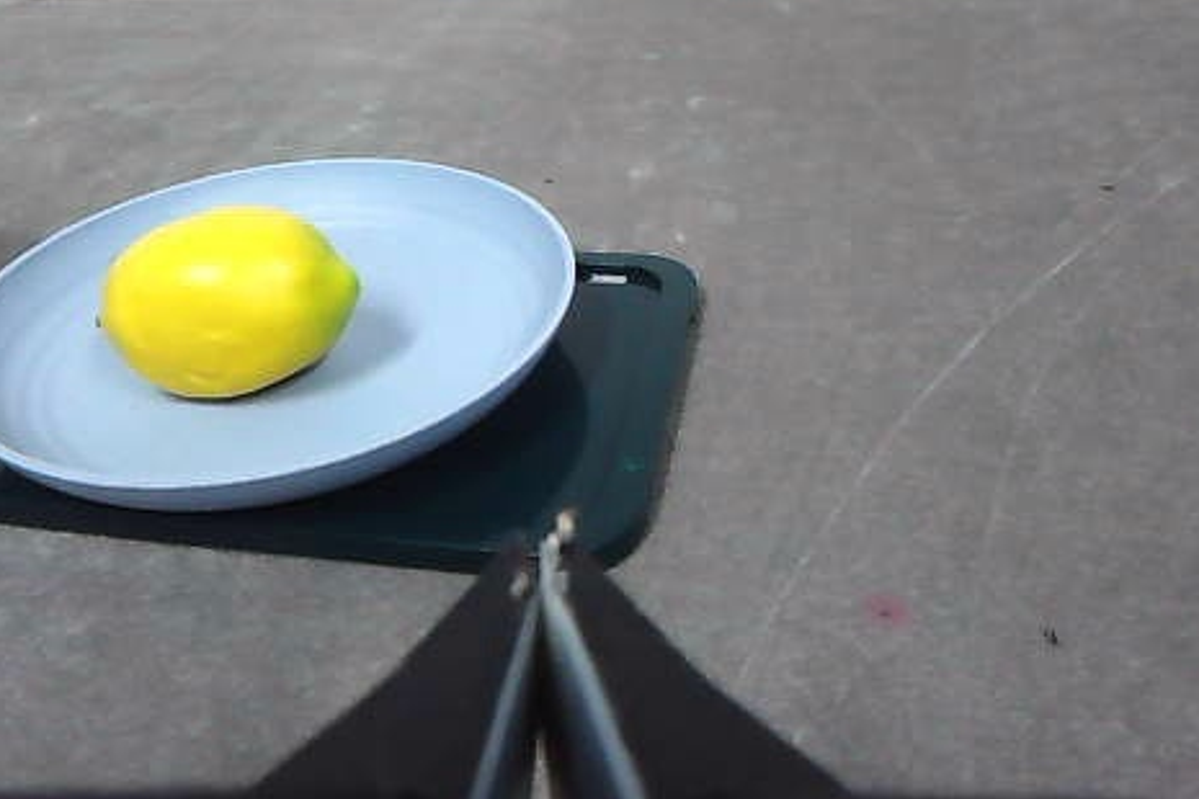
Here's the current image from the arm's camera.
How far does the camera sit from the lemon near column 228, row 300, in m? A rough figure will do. 0.34 m
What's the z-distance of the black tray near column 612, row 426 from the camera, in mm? 347 mm
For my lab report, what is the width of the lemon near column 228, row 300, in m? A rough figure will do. 0.07 m
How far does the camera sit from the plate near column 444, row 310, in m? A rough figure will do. 0.40 m
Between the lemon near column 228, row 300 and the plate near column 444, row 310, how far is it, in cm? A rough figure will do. 8 cm
